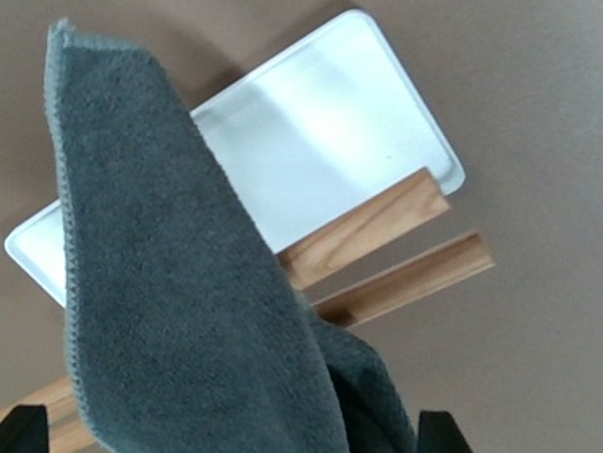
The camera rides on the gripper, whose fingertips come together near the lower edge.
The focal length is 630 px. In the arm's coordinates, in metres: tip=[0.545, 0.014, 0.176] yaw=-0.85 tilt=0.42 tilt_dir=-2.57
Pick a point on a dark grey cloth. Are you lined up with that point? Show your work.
Dark grey cloth: at (212, 379)
Spot straight below the gripper: (247, 352)
Offset right in the image ≈ -0.011 m
Offset up in the image ≈ -0.006 m
Image right, in the arm's axes = (cos(yaw), sin(yaw)) = (cos(-0.85), sin(-0.85)) = (0.660, -0.751)
Image up, in the arm's axes = (-sin(yaw), cos(yaw)) = (0.751, 0.660)
Move = offset right × image right + offset up × image up = -0.011 × (0.660, -0.751) + (-0.006) × (0.751, 0.660) = (-0.012, 0.004) m
Goal = tip + move = (0.545, 0.014) + (-0.012, 0.004) = (0.533, 0.018) m
Distance to move = √((-0.012)² + 0.004²) = 0.013 m
Lined up (within 0.02 m)? 0.013 < 0.02, so yes
